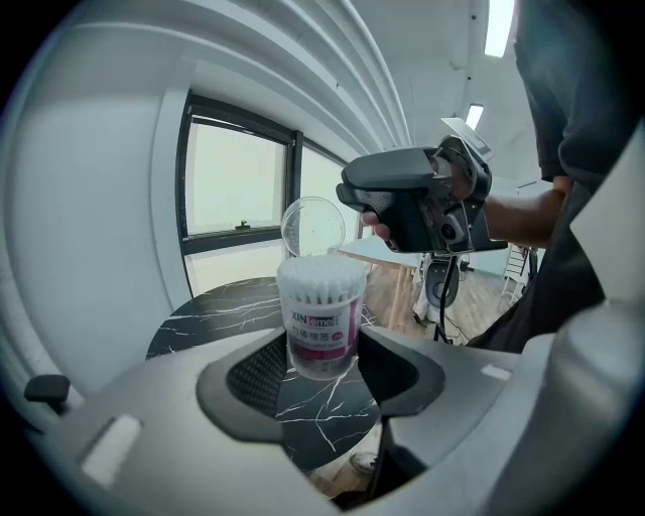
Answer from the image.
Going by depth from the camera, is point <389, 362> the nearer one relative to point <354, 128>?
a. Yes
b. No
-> a
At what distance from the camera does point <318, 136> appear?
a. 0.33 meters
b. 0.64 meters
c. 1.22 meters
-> c
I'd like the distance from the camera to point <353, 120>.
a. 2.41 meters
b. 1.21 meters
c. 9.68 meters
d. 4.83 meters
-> b
